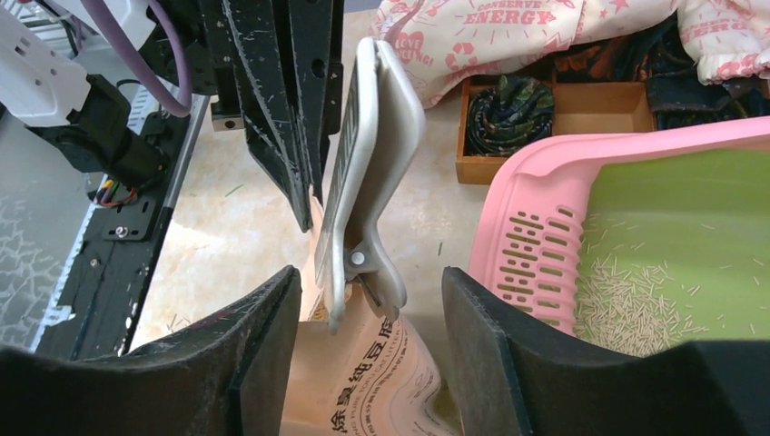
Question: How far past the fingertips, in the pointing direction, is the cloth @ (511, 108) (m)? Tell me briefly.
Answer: 0.235 m.

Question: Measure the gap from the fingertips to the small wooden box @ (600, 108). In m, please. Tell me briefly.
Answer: 0.363 m from the fingertips.

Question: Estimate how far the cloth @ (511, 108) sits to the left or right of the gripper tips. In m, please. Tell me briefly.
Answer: From here, 0.123 m right.

